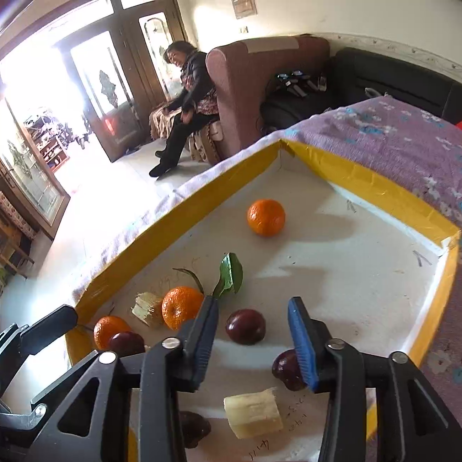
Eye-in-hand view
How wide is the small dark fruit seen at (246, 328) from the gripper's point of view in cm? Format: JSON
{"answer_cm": 2.7}
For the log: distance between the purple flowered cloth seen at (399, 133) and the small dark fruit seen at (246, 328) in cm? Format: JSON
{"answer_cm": 41.7}
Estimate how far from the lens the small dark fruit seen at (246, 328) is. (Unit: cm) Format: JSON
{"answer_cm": 13.8}
